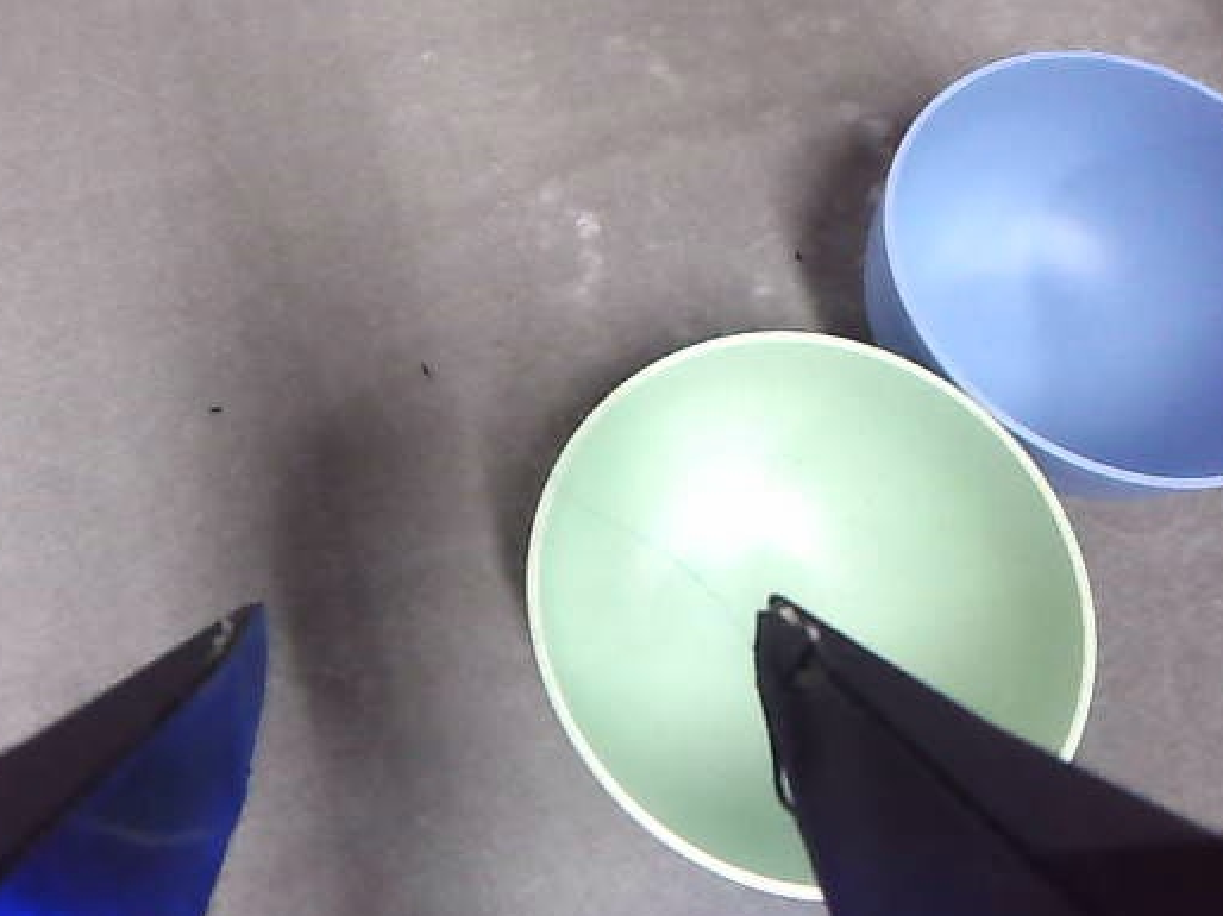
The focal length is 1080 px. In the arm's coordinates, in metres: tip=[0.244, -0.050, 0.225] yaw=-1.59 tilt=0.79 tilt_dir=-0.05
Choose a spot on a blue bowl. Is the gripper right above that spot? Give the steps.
Blue bowl: at (1081, 262)
Going straight down, the gripper lands at: (498, 804)
Offset right in the image ~ 0.215 m
Offset up in the image ~ 0.188 m
Image right, in the arm's axes = (cos(yaw), sin(yaw)) = (cos(-1.59), sin(-1.59)) = (-0.019, -1.000)
Image up, in the arm's axes = (-sin(yaw), cos(yaw)) = (1.000, -0.019)
Move = offset right * image right + offset up * image up = 0.215 * (-0.019, -1.000) + 0.188 * (1.000, -0.019) = (0.184, -0.219) m
Target = tip + move = (0.244, -0.050) + (0.184, -0.219) = (0.428, -0.269) m
Length of the move = sqrt(0.184**2 + (-0.219)**2) = 0.286 m
Lined up (within 0.02 m)? 0.286 >= 0.02, so no
